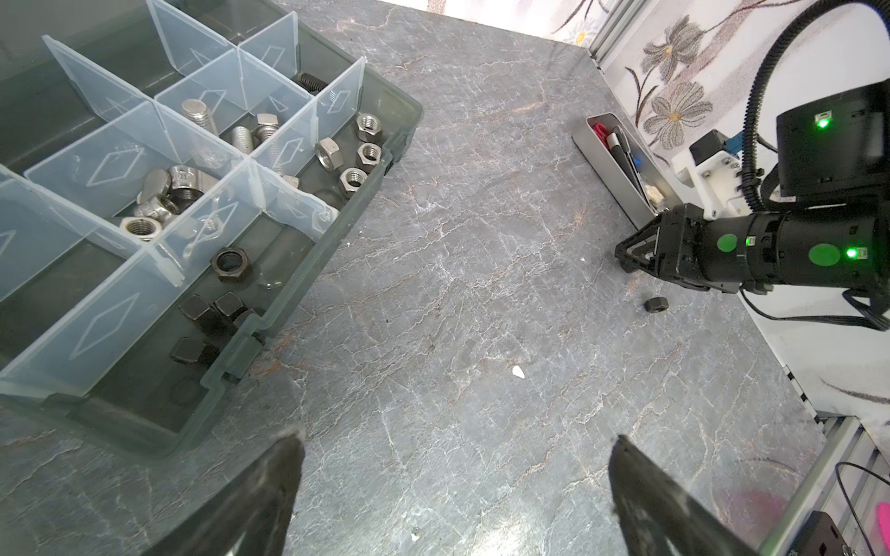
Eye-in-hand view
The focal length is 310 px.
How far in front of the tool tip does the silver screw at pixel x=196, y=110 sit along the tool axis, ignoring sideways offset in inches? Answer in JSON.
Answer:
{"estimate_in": 6.6}
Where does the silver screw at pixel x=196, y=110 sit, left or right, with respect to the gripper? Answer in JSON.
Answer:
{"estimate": "left"}
